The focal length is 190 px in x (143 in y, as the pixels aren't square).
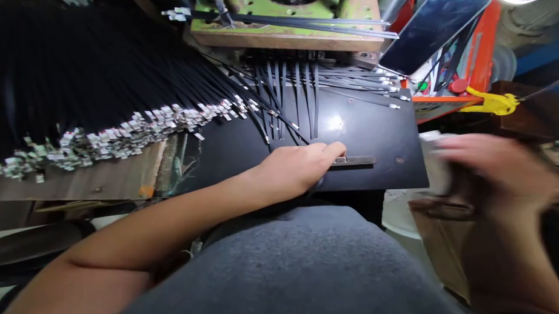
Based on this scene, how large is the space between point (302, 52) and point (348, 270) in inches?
16.36

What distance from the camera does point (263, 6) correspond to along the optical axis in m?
0.236

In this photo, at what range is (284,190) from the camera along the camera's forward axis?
203mm

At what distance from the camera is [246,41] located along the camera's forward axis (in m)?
0.242

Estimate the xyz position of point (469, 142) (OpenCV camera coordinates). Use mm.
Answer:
(190, -18, 162)

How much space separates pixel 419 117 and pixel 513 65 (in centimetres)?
80.4

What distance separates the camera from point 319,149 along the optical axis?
22.2cm

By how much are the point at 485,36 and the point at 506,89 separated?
0.419 meters

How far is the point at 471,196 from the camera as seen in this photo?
0.561ft

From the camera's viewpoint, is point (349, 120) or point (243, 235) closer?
point (243, 235)

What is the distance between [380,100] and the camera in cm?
32.9

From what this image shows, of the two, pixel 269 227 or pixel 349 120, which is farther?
pixel 349 120

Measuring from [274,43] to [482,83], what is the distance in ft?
1.598

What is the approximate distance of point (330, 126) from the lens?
1.086ft

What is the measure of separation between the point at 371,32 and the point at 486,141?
0.764ft

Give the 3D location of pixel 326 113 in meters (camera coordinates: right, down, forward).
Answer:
(0.088, -0.107, 0.334)

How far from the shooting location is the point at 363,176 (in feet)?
1.037

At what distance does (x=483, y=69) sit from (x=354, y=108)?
1.133 feet

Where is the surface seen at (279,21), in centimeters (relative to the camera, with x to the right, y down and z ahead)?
(-0.1, -24.3, 22.8)

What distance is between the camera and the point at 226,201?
0.208 m
